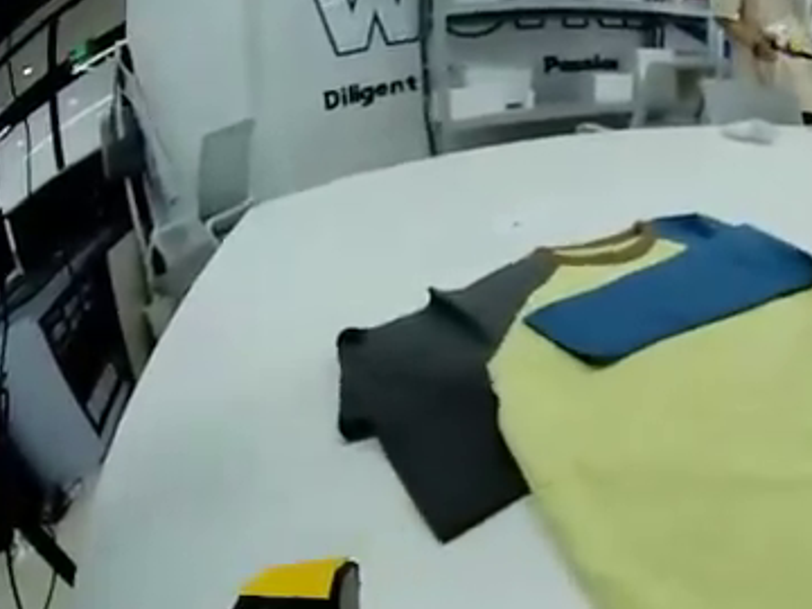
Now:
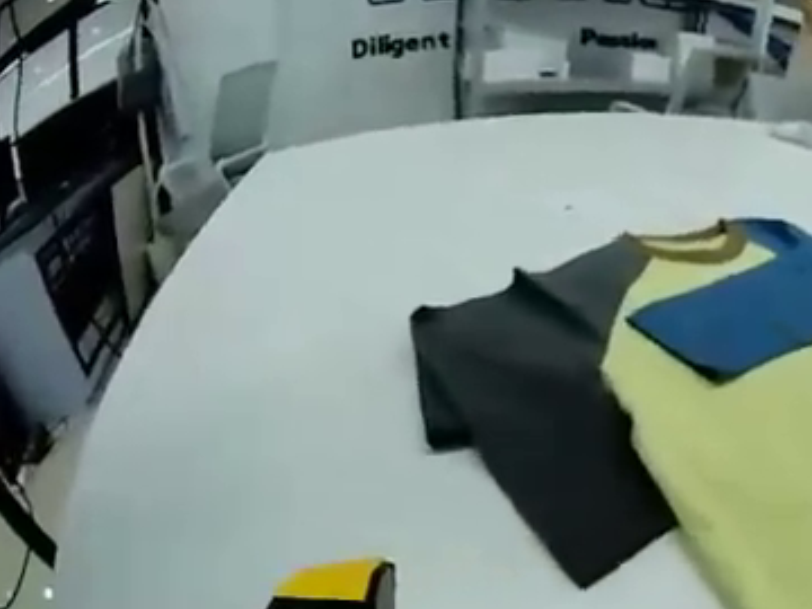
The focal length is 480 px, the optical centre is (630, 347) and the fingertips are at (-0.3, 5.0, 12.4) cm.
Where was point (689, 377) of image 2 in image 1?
[570, 366]
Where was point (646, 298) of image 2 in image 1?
[544, 301]
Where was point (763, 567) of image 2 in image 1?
[616, 531]
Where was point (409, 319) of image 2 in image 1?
[337, 341]
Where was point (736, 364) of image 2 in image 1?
[618, 349]
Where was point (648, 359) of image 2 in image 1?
[535, 354]
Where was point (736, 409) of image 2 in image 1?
[612, 390]
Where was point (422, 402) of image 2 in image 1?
[341, 415]
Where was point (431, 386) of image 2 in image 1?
[349, 400]
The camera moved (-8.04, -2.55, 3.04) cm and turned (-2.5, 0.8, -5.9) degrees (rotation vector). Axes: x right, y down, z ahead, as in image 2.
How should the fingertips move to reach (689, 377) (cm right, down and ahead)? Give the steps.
Match in image 1: (570, 366)
Lens distortion: small
Corrected for the turn = (570, 366) rotated by (2.5, -0.8, 5.9) degrees = (563, 338)
Parallax in x = 563 - 689 = -126 px
Pixels from centre = 563 - 630 = -67 px
Depth = (focal length * move right - pixels from centre * move ahead) / parallax = (480 * (-8.04) - (-67) * 3.04) / (-126) = (-3859.2 - (-203.68)) / (-126) = -3655.52 / (-126) = 29.0 cm
Right of the camera = (x - centre x) * depth / focal length = (689 - 630) * 29.0 / 480 = 3.6 cm
Down from the camera = (y - centre y) * depth / focal length = (377 - 347) * 29.0 / 480 = 1.8 cm
Offset = (right, down, depth) - fingertips = (3.6, 1.8, 29.0) - (-0.3, 5.0, 12.4) = (3.9, -3.2, 16.6) cm
Would closing now pinch that exact spot? no
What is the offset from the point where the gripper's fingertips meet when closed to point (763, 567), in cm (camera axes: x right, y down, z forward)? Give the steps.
Match in image 1: (616, 531)
Lens distortion: too large to triangulate
Estimated depth: about 19.9 cm
Right of the camera: about 6.1 cm
Down from the camera: about 10.2 cm
Offset = (right, down, depth) - fingertips = (6.1, 10.2, 19.9) - (-0.3, 5.0, 12.4) = (6.4, 5.2, 7.5) cm
Would closing now pinch that exact spot? no
